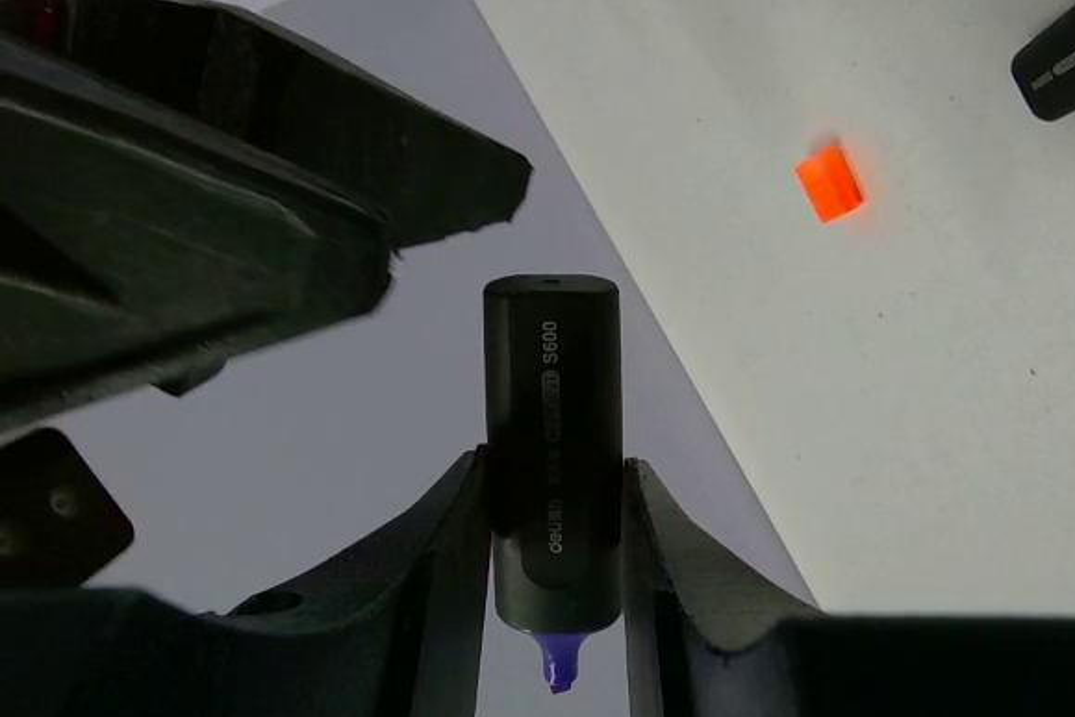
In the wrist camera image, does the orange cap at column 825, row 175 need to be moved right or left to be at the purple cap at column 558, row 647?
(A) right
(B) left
B
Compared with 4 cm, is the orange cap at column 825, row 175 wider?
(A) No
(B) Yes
A
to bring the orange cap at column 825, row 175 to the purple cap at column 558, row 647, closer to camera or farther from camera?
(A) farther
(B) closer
B
